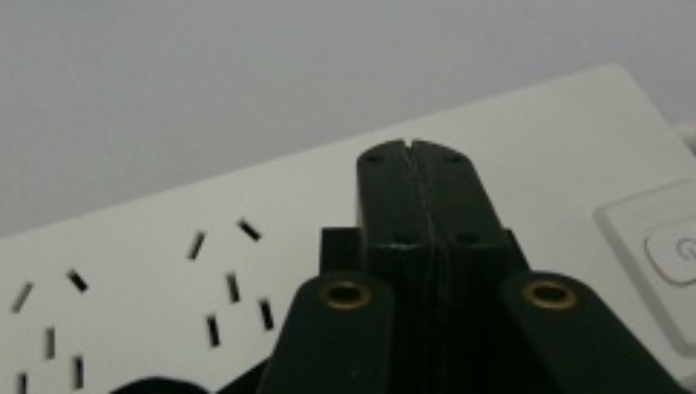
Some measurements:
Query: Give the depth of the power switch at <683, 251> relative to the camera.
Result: 14.1 centimeters
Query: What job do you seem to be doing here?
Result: Working with a power strip
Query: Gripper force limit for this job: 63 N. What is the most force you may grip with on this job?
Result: You may grip with at most 63 N.
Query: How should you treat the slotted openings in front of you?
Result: Keep your metal parts out of them
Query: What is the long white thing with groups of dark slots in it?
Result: It is a power strip with several sockets.
